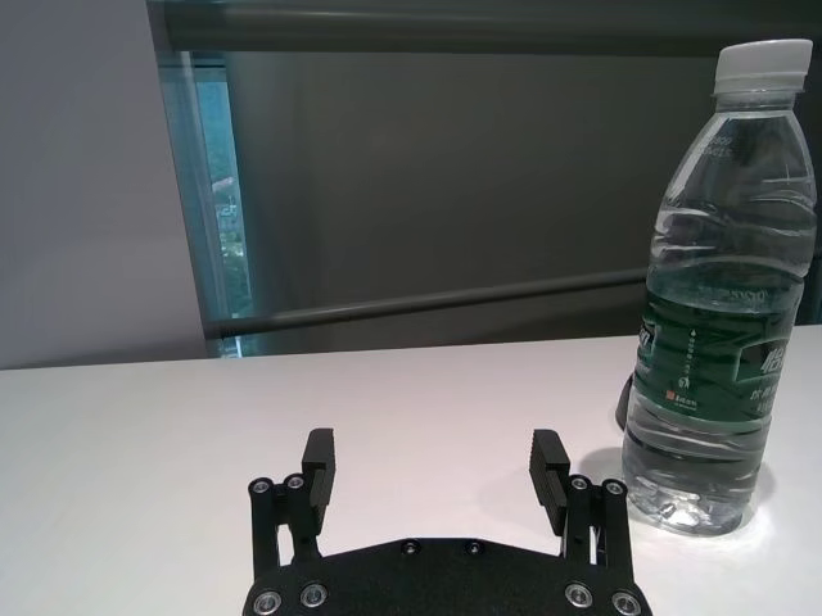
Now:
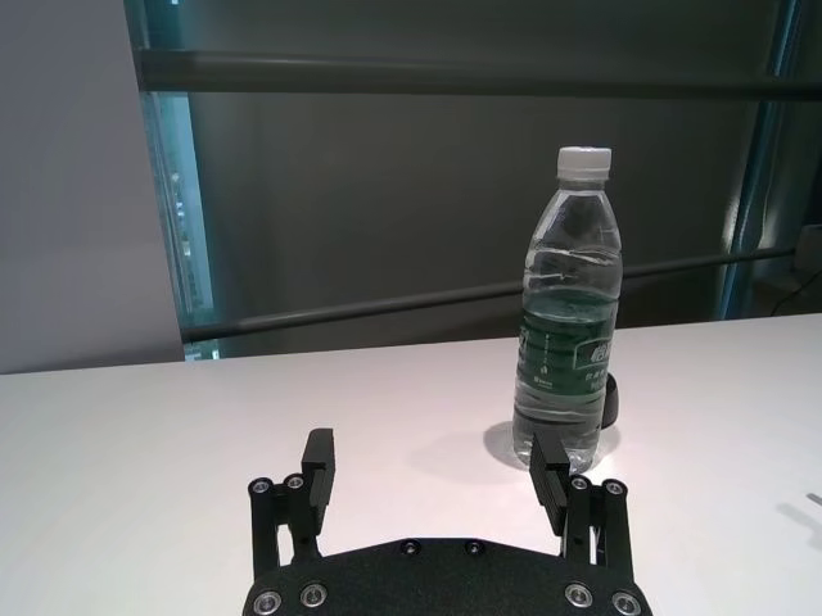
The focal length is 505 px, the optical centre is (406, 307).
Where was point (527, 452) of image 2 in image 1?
[645, 495]
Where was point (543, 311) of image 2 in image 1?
[684, 296]
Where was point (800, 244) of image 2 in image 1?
out of view
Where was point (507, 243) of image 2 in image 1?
[574, 233]
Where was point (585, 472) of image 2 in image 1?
[730, 528]
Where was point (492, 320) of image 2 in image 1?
[554, 319]
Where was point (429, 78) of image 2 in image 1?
[493, 35]
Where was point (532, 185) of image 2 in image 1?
[603, 168]
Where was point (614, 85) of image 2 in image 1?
[711, 42]
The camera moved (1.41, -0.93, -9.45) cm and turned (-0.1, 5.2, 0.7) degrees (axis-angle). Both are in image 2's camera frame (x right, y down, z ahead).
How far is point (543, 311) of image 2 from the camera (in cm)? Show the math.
In image 1: (684, 296)
Lens distortion: small
Without the rotation = (684, 296) rotated by (0.1, -5.2, -0.7) degrees = (627, 293)
Parallax in x = 627 − 543 = 84 px
Pixels from centre = 627 − 406 = 221 px
Depth = (focal length × move right − pixels from centre × move ahead) ÷ parallax = (505 × 1.41 − 221 × (-9.45)) ÷ 84 = (712.05 − (-2088.45)) ÷ 84 = 2800.5 ÷ 84 = 33.3 cm
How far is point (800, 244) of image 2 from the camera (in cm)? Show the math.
In image 1: out of view, so can't triangulate
Estimated depth ≈ 107.0 cm
